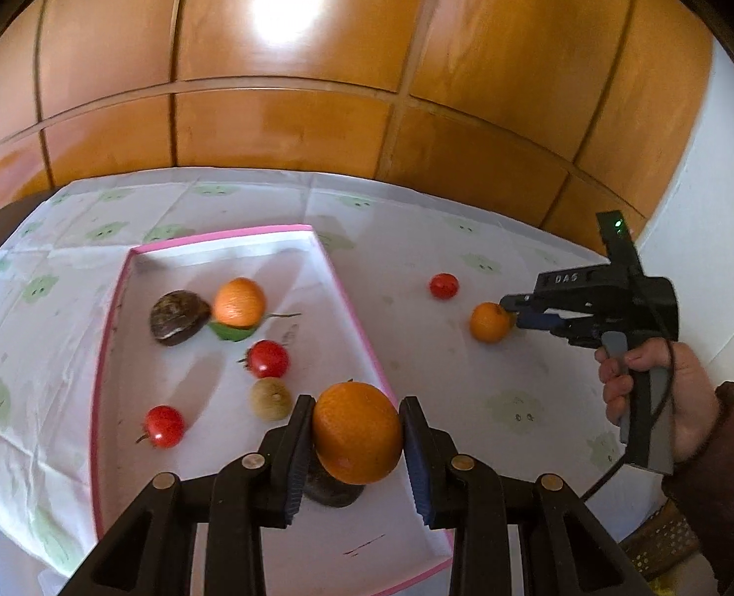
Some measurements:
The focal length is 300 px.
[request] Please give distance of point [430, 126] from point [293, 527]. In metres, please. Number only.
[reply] 0.556
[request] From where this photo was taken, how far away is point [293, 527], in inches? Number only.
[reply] 5.2
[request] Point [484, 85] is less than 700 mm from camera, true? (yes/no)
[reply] Yes
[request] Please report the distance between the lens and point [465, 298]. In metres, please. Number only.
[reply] 0.325
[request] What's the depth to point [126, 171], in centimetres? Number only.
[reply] 42.3
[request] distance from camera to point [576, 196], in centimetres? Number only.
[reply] 54.2
